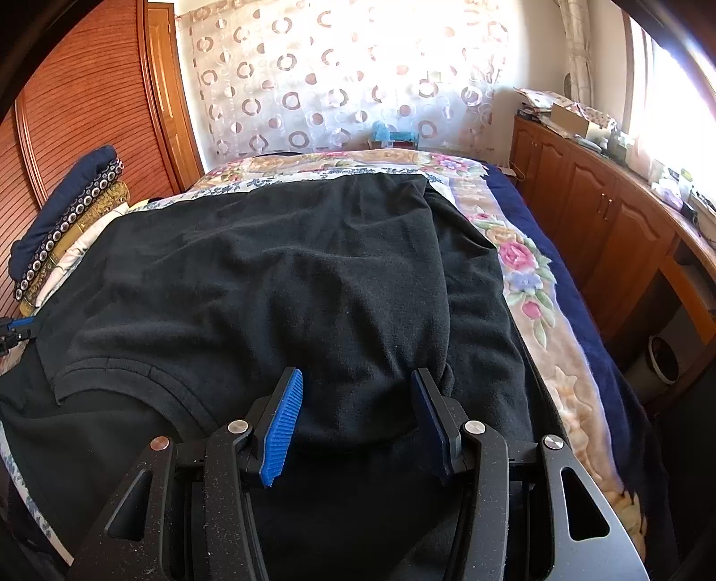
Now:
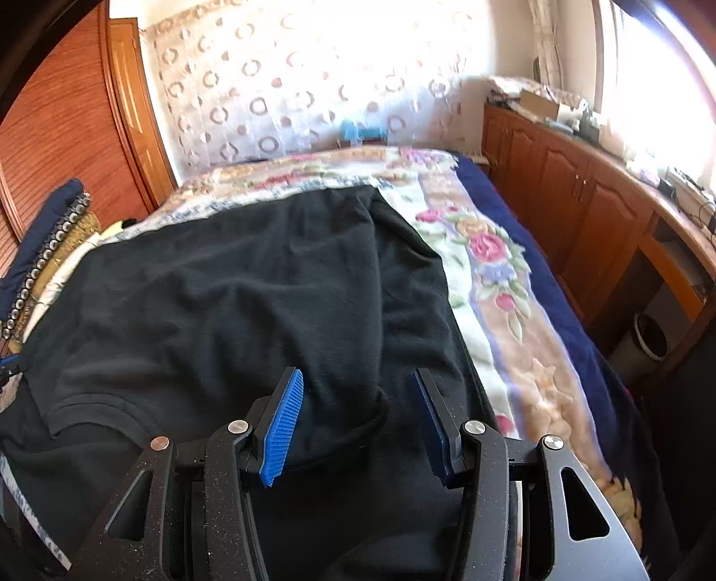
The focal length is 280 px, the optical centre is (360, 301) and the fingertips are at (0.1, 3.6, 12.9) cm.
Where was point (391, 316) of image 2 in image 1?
[454, 296]
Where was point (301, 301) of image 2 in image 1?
[368, 272]
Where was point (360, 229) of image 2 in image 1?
[419, 212]
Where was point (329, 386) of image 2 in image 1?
[397, 362]
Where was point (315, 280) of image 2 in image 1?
[379, 254]
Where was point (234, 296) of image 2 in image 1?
[292, 262]
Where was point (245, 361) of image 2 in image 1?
[306, 328]
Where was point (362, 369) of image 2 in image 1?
[431, 345]
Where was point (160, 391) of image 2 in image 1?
[196, 358]
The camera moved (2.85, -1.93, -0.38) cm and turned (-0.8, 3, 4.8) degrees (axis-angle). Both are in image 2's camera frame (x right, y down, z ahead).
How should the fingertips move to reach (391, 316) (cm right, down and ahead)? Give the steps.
In image 1: (454, 296)
Lens distortion: too large to triangulate
Depth by eye ≈ 17.7 cm
Right of the camera = (x - centre x) · depth / focal length = (391 - 360) · 17.7 / 280 = 2.0 cm
Down from the camera = (y - centre y) · depth / focal length = (316 - 301) · 17.7 / 280 = 0.9 cm
From the fingertips = (right, down, depth) - fingertips = (2.0, 0.9, 17.7) - (0.1, 3.6, 12.9) = (1.9, -2.7, 4.8) cm
Would closing now pinch that exact spot? no
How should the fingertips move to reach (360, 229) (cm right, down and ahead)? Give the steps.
In image 1: (419, 212)
Lens distortion: too large to triangulate
Depth by eye ≈ 22.4 cm
Right of the camera ≈ 0.0 cm
Down from the camera ≈ -6.0 cm
From the fingertips = (right, down, depth) - fingertips = (0.0, -6.0, 22.4) - (0.1, 3.6, 12.9) = (-0.1, -9.6, 9.5) cm
Would closing now pinch that exact spot? no
